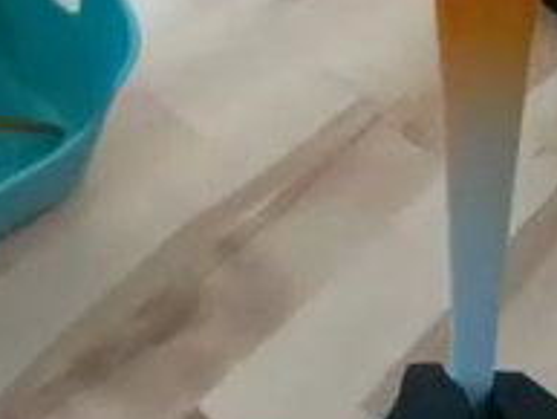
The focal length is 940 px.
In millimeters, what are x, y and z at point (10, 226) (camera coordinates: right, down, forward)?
(-99, 7, 363)

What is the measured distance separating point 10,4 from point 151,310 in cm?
14.2

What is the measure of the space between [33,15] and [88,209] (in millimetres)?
82

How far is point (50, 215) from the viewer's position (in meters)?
0.386

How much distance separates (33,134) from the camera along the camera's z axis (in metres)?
0.401

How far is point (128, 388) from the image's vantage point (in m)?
0.350

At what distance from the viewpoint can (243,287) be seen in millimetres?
386

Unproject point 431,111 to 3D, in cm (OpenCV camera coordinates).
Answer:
(7.8, -4.9, 46.6)

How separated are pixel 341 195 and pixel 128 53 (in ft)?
0.413

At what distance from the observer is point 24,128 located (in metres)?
0.396

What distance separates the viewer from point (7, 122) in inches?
15.49

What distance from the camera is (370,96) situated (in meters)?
0.463

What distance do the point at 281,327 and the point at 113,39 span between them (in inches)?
5.04

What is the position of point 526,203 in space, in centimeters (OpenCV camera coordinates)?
(12.1, -0.3, 44.5)

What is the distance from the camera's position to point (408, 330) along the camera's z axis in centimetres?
39.0

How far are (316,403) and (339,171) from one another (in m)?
0.116

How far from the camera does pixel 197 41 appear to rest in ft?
1.507
